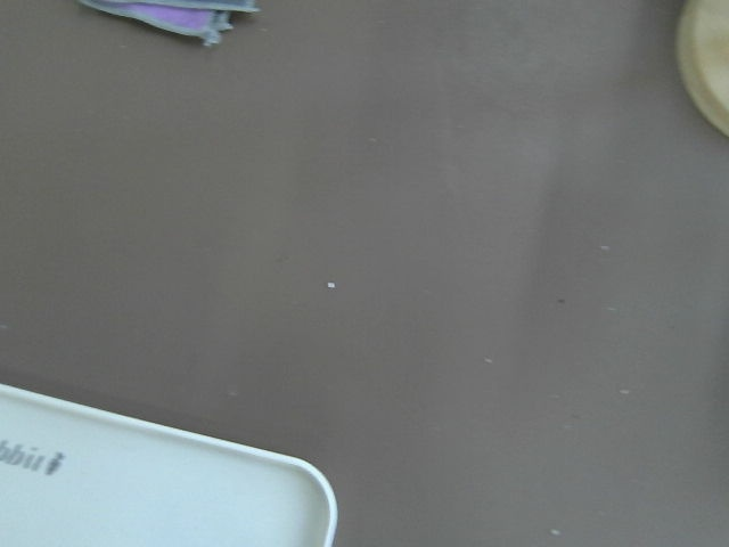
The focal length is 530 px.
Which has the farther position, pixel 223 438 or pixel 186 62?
pixel 186 62

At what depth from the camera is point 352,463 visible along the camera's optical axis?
33.9 centimetres

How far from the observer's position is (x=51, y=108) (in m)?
0.381

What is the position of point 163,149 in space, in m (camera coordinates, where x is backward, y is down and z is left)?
(-0.370, -0.086, 0.142)

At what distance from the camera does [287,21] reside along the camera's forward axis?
1.219 feet

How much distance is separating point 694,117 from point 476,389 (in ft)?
0.738

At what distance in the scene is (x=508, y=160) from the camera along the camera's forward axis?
34.8 centimetres

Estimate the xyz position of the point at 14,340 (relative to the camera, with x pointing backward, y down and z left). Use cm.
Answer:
(-36.7, 4.8, 24.6)

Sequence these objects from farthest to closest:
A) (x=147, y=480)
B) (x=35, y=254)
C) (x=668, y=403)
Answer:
(x=35, y=254), (x=147, y=480), (x=668, y=403)

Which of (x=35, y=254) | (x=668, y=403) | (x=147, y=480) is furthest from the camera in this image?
(x=35, y=254)

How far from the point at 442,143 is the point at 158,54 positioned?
21.3cm

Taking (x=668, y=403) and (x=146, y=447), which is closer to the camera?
(x=668, y=403)

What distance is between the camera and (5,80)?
1.269ft

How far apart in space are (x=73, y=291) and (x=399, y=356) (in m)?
0.230

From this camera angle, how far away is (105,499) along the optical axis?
347 millimetres

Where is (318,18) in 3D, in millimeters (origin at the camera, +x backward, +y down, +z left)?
(-370, -178, 33)

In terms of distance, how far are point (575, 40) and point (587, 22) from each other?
15mm

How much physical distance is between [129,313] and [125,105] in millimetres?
149

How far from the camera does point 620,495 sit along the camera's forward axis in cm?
32.2

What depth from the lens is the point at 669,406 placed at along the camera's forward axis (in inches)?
12.79

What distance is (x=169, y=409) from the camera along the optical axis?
13.88 inches

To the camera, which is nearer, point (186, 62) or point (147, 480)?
point (147, 480)

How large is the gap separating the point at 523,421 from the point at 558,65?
23.4 centimetres
